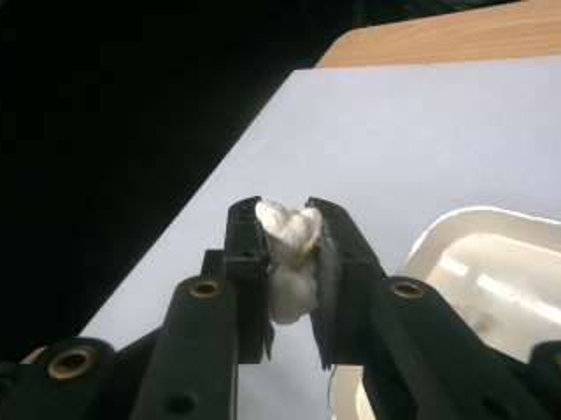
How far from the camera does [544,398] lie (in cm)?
5.5

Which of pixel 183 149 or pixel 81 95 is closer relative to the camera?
pixel 81 95

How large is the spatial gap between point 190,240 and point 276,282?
1.149 feet

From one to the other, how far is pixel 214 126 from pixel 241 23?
27.8 cm

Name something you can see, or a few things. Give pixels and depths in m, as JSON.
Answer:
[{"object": "shallow white square tray", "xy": [509, 270], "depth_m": 0.218}]

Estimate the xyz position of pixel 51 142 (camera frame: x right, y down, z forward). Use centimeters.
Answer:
(-51.5, -15.2, 81.2)

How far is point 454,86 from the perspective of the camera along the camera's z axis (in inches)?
12.89

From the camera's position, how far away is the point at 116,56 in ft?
2.73

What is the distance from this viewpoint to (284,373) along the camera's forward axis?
0.26 meters

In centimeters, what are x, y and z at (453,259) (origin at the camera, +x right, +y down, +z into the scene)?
(10.3, 3.0, 23.9)

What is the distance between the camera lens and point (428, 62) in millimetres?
396

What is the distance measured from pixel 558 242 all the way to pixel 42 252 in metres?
0.98

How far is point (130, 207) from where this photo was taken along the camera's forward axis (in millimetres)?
932

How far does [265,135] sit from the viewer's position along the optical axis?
464mm

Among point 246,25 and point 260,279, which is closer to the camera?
point 260,279

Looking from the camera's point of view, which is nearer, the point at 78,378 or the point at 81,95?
the point at 78,378

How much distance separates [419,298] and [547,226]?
175mm

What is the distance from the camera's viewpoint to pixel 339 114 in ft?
1.31
